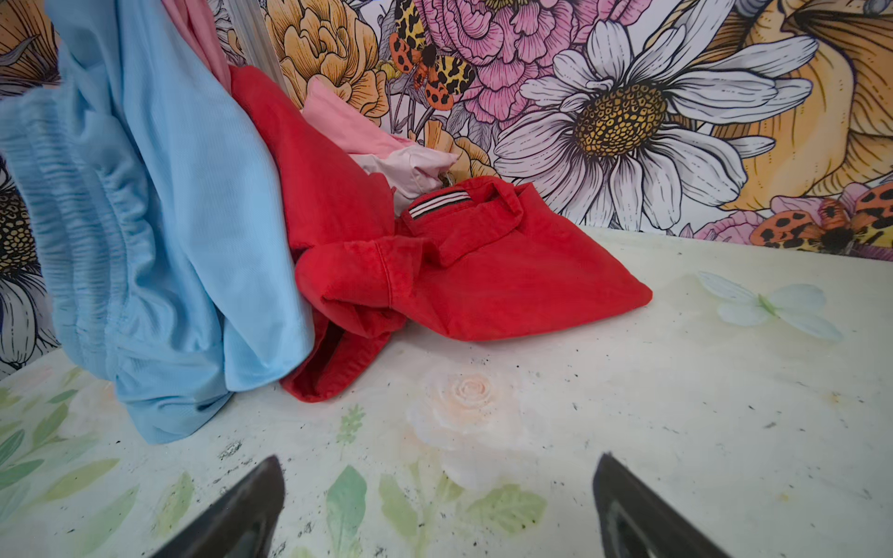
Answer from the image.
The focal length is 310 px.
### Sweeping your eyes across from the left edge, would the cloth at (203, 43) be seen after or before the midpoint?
before

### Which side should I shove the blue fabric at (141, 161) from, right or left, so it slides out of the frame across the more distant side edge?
left

